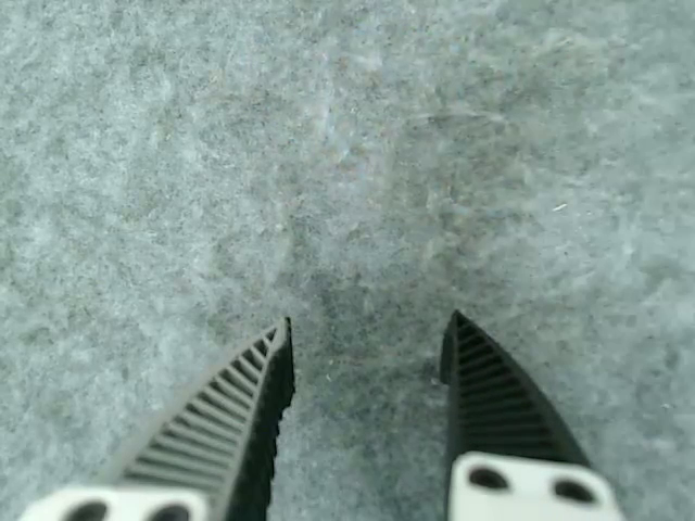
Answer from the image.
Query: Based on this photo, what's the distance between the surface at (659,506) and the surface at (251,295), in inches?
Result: They're about 4.8 inches apart.
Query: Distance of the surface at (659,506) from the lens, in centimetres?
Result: Maybe 12.4 centimetres.
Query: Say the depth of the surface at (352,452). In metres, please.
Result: Depth: 0.137 metres.
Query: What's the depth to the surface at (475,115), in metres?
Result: That's 0.148 metres.
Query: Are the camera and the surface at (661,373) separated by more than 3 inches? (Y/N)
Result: Y
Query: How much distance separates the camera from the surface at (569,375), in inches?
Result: Somewhere near 5.2 inches.
